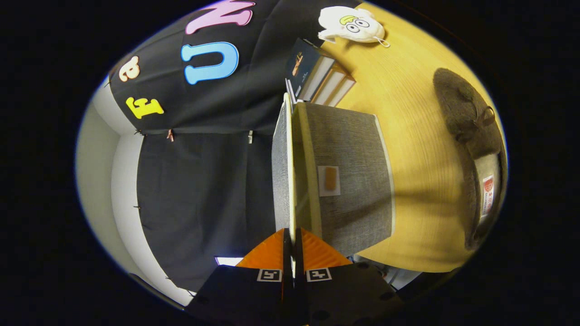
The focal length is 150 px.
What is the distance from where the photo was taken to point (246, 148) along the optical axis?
1.097m

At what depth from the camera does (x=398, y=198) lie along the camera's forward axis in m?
0.221

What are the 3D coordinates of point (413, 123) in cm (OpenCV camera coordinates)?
(20.2, -8.7, 18.0)

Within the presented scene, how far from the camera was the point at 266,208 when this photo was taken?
40.51 inches

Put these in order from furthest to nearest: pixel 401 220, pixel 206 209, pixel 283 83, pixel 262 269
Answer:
pixel 206 209
pixel 283 83
pixel 401 220
pixel 262 269

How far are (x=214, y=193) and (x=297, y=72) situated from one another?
99.4cm

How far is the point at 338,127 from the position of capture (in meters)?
0.198

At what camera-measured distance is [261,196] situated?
3.414 feet

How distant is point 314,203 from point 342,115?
0.154 m

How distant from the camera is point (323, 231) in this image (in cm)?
16.0

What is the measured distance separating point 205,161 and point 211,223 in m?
0.531

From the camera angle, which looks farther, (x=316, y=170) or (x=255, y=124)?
(x=255, y=124)

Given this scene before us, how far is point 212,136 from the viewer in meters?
1.037

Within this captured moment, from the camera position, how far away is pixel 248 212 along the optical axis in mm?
988

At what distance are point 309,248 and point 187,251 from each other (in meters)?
1.277

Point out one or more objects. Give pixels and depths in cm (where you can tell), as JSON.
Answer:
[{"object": "brown fuzzy shoe", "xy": [471, 136]}, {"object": "yellow wood bench", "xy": [417, 136], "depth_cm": 17.7}, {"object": "grey fabric box", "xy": [349, 181], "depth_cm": 18.5}]

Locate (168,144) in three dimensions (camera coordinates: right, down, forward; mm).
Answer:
(-1055, -234, 903)

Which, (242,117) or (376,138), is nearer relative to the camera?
(376,138)
